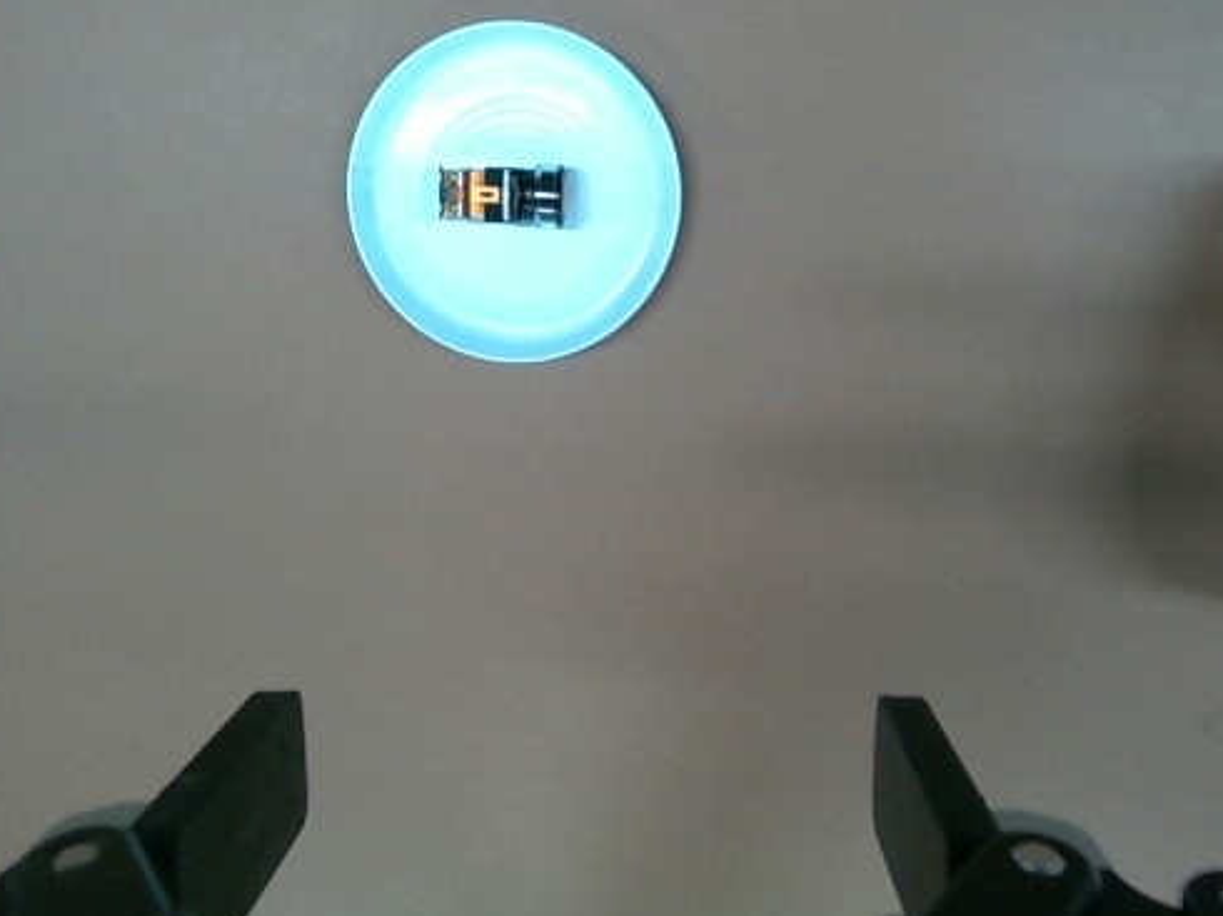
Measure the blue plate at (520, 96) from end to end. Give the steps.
Physical size ~ 18.5 cm
Endpoints: (515, 23), (515, 360)
Size in the image = 360 - 23 = 337 px
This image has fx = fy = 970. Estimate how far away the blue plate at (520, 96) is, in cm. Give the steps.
Distance = focal length * physical size / size in the image = 970 * 18.5 / 337 = 53.2 cm
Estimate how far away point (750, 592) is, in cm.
59.5
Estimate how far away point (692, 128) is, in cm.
53.9
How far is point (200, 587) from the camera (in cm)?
61.0
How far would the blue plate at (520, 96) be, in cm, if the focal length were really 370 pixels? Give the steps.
Distance = focal length * physical size / size in the image = 370 * 18.5 / 337 = 20.3 cm
